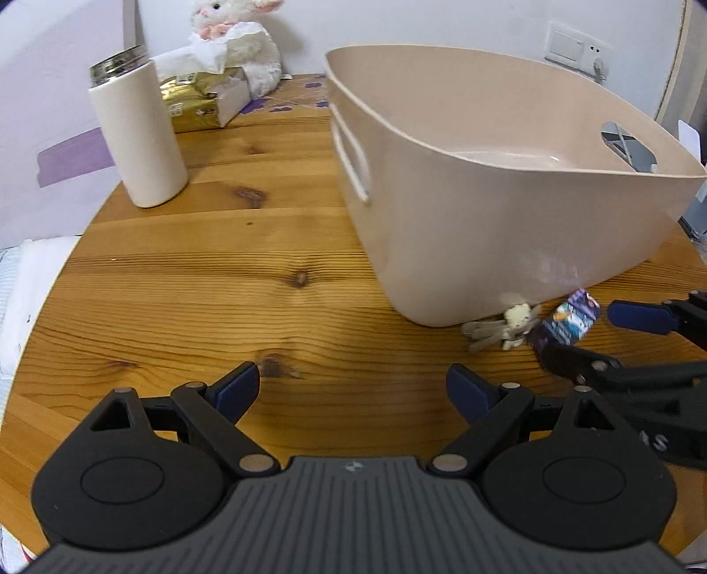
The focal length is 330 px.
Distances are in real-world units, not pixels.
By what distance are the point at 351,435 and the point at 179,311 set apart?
0.451 feet

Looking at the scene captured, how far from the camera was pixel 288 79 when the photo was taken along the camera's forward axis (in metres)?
0.497

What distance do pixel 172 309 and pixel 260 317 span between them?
0.067 metres

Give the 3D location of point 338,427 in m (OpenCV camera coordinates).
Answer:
(-0.008, 0.071, 0.156)

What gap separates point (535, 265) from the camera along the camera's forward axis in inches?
5.52

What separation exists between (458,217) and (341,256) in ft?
0.406

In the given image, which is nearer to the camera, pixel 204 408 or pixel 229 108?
pixel 204 408

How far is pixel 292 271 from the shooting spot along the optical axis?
0.220 m

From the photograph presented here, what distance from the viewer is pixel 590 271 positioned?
0.165 metres

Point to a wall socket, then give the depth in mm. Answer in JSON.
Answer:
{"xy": [574, 48], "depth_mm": 413}

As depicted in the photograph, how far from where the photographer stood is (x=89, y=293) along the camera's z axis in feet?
0.683

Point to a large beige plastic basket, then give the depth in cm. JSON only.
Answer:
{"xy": [507, 220], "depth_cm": 11.0}

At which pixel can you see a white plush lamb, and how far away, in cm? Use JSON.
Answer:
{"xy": [241, 39], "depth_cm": 35.2}

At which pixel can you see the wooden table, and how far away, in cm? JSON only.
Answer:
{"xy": [220, 287], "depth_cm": 21.1}

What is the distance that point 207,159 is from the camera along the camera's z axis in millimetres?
323

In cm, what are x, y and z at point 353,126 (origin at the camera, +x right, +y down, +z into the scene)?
(0.0, -7.4, 13.9)

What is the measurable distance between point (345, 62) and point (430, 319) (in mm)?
198

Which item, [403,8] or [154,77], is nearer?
[154,77]

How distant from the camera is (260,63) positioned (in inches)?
16.09

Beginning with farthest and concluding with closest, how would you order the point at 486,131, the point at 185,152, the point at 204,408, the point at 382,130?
the point at 185,152
the point at 486,131
the point at 382,130
the point at 204,408

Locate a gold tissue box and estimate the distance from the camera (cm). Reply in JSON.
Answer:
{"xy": [199, 100], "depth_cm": 34.4}

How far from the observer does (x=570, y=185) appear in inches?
3.84
